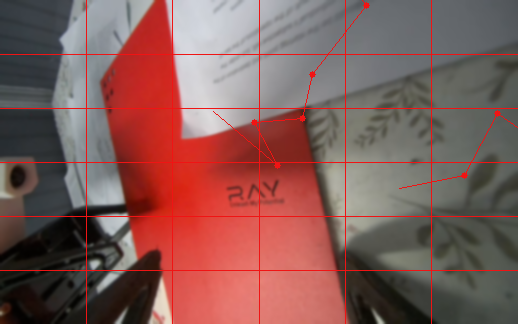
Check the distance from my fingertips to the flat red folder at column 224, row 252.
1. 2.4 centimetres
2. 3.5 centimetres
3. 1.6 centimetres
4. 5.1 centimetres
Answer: 4
